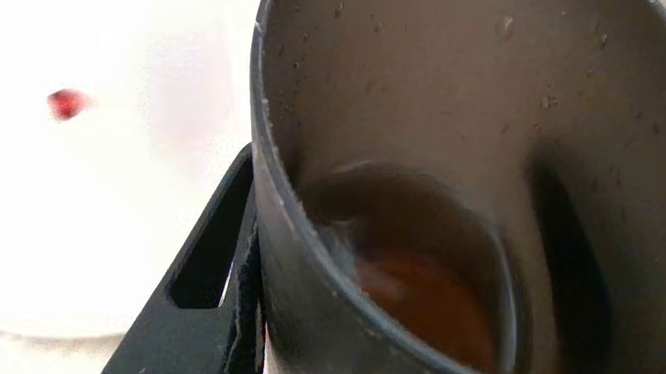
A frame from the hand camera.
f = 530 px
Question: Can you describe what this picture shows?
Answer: A dark grey-brown cup-like container with a reddish-brown area inside is seen very close up next to a black gripper part, with a bright white surface bearing a blurry red spot at the left.

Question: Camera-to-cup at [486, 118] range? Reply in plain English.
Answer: It's about 120 mm away.

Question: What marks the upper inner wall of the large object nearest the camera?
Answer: It is dotted with small droplet-like specks.

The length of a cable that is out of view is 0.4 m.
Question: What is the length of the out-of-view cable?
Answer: 0.4 m

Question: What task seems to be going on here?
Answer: The gripper seems to be holding or handling a dark cup-like container.

